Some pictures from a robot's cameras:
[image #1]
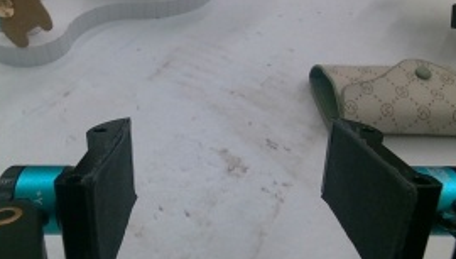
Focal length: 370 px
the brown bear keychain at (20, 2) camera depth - 0.22 meters.
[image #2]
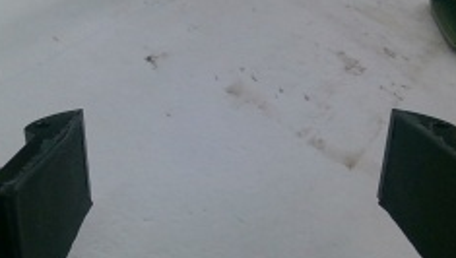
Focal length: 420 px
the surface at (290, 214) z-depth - 0.18 meters.
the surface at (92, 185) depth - 0.18 meters.
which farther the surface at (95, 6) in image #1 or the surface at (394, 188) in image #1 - The surface at (95, 6) in image #1.
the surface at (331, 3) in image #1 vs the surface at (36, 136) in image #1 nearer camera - The surface at (36, 136) in image #1.
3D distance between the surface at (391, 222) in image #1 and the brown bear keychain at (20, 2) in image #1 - 0.24 meters.
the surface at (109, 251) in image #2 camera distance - 0.16 meters.
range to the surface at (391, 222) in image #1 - 0.08 meters.
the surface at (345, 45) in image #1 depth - 0.34 meters.
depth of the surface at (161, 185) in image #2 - 0.18 meters.
